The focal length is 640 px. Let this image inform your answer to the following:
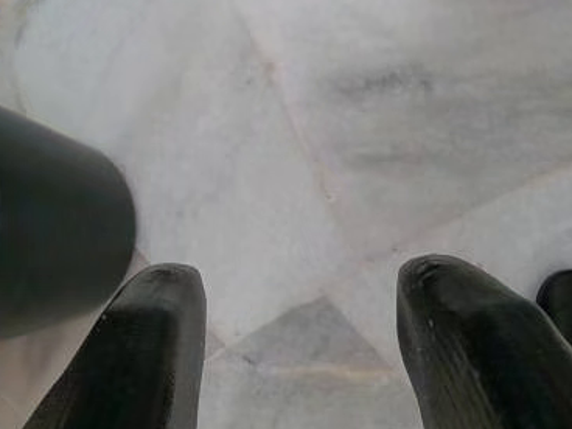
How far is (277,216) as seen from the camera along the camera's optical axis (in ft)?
2.287

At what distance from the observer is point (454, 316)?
75 mm

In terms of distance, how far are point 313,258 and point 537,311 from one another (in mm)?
609

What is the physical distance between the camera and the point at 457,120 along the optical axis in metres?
0.649

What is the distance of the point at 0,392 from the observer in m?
0.805

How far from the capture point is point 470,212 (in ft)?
2.097

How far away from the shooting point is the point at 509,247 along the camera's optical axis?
627 millimetres

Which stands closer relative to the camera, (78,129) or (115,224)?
(115,224)

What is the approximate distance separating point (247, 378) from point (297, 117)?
11.43 inches

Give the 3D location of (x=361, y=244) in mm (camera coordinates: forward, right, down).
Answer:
(668, 78, 32)

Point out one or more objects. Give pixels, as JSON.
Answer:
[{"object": "black rubbish bin", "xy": [19, 204]}]

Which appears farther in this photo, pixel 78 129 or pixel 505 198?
pixel 78 129

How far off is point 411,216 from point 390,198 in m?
0.028

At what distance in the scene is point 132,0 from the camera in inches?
30.20

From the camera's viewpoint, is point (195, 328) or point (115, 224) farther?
point (115, 224)

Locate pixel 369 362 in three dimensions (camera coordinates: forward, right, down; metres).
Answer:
(0.659, 0.085, 0.154)

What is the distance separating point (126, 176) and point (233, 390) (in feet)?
0.918

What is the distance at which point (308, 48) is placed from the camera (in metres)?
0.700
